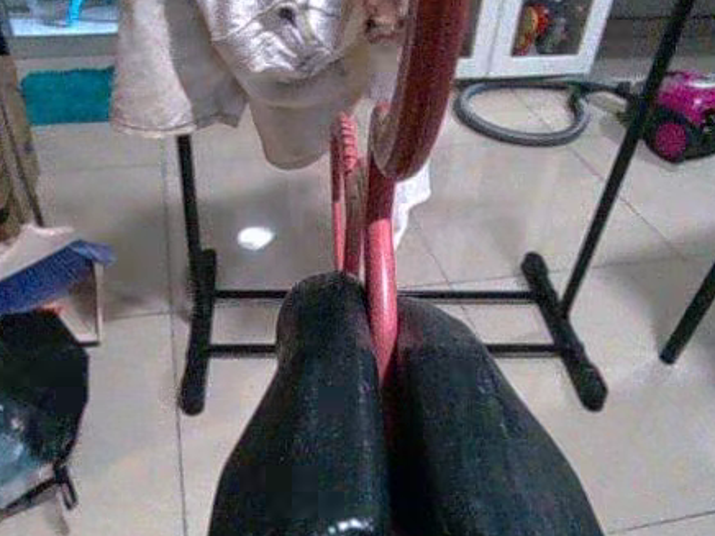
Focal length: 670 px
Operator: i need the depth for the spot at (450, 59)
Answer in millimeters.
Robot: 69 millimeters or so.
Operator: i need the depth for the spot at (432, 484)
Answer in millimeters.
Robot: 63 millimeters or so.
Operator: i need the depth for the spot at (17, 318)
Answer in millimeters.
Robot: 978 millimeters or so.
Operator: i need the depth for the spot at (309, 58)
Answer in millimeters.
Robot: 794 millimeters or so.
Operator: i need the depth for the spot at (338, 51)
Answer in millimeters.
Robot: 797 millimeters or so.
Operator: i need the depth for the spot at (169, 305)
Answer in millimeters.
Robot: 1180 millimeters or so.
